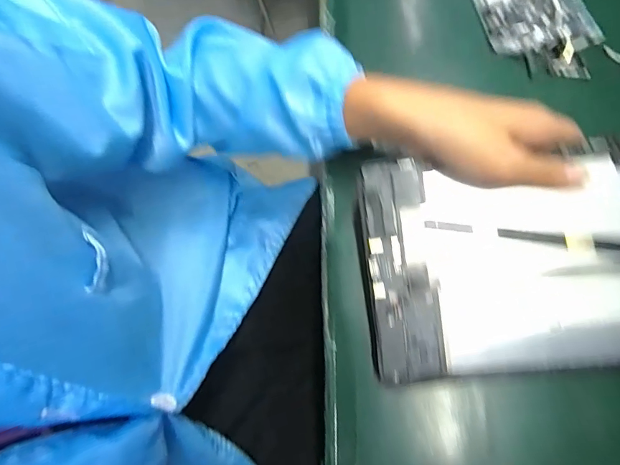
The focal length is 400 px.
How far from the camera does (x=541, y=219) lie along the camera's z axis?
0.263 metres

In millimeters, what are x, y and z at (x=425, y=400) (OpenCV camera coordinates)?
(84, 120, 288)

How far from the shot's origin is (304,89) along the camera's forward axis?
282mm

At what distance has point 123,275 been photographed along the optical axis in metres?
0.307

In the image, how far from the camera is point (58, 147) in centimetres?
25.7

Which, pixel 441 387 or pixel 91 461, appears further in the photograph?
pixel 441 387

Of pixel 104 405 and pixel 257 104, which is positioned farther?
pixel 257 104

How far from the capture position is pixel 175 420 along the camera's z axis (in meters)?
0.356

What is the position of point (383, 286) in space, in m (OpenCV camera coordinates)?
(0.052, 0.037, 0.277)

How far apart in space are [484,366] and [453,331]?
0.028 m

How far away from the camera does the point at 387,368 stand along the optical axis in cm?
26.8

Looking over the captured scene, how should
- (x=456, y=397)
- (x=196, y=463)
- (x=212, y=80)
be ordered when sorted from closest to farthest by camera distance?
(x=456, y=397) < (x=212, y=80) < (x=196, y=463)

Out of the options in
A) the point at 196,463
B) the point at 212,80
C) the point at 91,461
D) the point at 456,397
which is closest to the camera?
the point at 91,461

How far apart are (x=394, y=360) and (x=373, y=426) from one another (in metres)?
0.060

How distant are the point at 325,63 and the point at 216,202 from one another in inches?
9.52

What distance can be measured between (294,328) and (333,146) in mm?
253

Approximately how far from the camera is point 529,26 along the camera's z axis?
0.329 metres

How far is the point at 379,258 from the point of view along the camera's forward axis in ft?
0.915

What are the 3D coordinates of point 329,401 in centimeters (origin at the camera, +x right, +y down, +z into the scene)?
(1.6, 12.3, 30.3)

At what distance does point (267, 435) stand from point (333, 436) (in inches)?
6.96

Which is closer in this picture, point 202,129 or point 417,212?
point 417,212

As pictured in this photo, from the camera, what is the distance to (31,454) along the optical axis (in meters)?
0.239

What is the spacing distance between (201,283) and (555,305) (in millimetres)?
322
